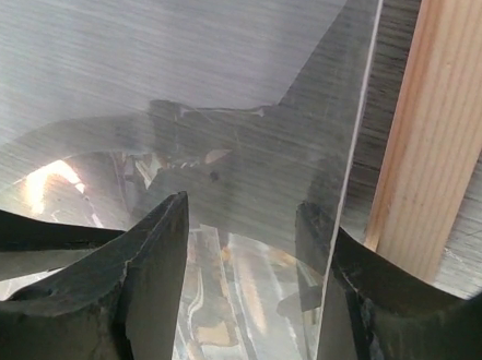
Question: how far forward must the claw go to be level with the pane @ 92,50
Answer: Approx. 5 centimetres

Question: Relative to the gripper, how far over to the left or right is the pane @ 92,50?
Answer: 5 centimetres to the left

